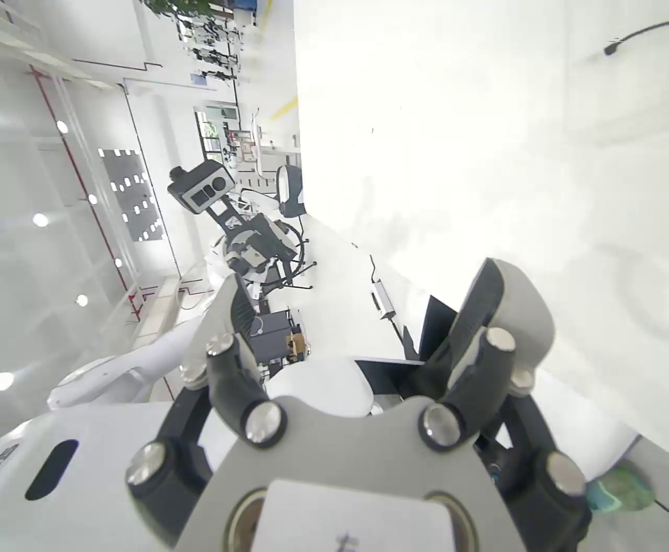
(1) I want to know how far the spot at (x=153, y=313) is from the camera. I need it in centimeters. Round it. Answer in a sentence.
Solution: The z-distance from the camera to the spot at (x=153, y=313) is 538 cm.
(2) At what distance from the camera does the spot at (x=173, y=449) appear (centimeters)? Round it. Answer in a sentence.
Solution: Along the camera's viewing axis, the spot at (x=173, y=449) is 6 cm out.
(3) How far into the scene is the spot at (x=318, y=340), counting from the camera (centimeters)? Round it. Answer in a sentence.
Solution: The estimated depth of the spot at (x=318, y=340) from the camera is 381 cm.
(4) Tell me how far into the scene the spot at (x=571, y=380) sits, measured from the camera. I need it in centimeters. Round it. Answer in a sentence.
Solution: The camera sees the spot at (x=571, y=380) at a depth of 17 cm.
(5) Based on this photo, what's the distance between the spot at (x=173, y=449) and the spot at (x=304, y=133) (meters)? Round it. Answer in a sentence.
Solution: The 3D distance between the spot at (x=173, y=449) and the spot at (x=304, y=133) comes to 0.77 m.
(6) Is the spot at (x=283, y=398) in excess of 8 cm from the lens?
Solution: no
